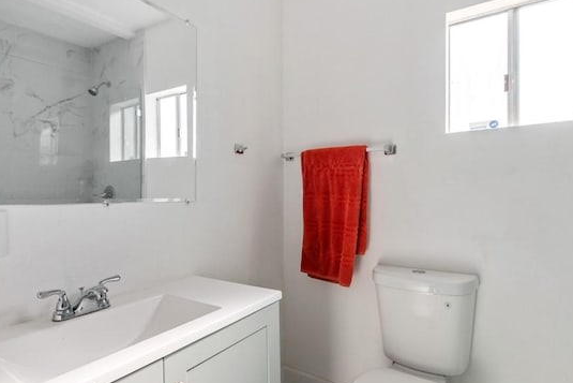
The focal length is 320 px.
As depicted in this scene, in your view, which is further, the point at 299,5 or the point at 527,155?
the point at 299,5

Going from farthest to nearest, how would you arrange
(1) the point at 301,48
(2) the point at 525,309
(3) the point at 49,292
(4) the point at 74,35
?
1. (1) the point at 301,48
2. (2) the point at 525,309
3. (4) the point at 74,35
4. (3) the point at 49,292

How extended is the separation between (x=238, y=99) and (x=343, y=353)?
4.58ft

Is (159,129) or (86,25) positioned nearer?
(86,25)

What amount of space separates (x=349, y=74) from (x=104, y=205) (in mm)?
1254

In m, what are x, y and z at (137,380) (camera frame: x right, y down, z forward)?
(-0.31, 0.40, 0.68)

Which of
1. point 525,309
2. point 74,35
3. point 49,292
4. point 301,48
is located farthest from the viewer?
point 301,48

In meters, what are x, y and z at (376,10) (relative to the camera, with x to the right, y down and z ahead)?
(0.44, -0.88, 1.57)

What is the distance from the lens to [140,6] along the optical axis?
1180 millimetres

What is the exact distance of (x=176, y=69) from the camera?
4.29 ft

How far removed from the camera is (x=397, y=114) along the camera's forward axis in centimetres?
149

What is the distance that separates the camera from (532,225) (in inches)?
47.3

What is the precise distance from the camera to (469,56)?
146cm

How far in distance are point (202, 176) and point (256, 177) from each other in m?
0.36

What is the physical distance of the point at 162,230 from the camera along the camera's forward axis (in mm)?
1236

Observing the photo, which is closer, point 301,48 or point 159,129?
point 159,129

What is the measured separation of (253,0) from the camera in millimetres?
1704

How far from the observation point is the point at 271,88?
181cm

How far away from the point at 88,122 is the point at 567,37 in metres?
1.79

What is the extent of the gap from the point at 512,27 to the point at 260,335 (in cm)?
160

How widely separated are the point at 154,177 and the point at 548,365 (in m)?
1.65

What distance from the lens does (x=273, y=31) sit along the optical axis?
184cm

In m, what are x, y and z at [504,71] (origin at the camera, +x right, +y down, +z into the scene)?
(0.95, -0.52, 1.37)
